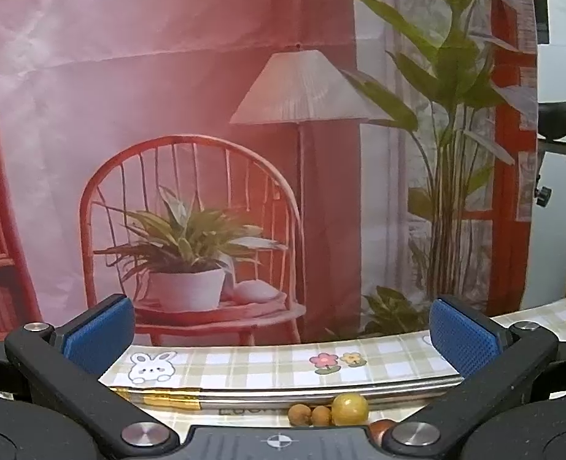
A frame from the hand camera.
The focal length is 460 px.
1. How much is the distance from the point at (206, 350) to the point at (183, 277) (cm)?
18.5
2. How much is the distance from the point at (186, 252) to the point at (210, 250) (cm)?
4.6
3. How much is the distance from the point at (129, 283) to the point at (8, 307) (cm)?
28.9
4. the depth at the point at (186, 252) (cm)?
84.0
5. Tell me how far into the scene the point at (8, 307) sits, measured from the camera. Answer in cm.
83.4
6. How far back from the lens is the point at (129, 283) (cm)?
85.0
